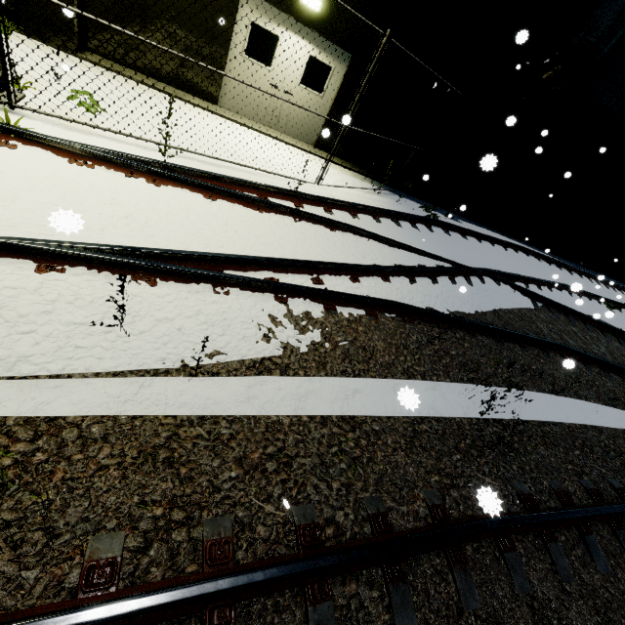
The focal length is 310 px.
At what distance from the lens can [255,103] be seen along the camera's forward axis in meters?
8.74

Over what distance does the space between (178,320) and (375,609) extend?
2.83 m

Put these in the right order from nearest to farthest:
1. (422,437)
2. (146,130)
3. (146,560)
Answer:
(146,560) → (422,437) → (146,130)

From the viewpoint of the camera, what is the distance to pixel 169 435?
2.47m

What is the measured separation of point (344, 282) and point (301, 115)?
6.99m

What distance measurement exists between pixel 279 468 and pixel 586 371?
298 inches

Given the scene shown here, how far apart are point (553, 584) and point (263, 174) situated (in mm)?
7393

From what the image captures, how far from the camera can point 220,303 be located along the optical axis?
3.47 m

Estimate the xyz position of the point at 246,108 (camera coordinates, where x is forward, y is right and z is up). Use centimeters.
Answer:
(880, -186, 574)

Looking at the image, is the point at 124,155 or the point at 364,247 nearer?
the point at 124,155

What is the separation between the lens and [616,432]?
5.77 metres

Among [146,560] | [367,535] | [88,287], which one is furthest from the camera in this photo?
[88,287]

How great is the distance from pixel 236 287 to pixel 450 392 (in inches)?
130

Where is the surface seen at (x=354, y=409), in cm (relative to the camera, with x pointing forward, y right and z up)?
(349, 47, -109)

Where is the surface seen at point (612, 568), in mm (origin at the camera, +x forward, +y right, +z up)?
(3377, 3245, -2770)

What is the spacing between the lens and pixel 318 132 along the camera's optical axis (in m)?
9.68

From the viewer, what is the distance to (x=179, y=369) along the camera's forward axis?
288cm

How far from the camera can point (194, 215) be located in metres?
4.40

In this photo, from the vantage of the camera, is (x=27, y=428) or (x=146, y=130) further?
(x=146, y=130)

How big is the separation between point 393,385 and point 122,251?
3459 mm

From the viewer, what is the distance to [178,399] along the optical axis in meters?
2.72

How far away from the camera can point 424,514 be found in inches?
111

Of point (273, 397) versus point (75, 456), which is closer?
point (75, 456)
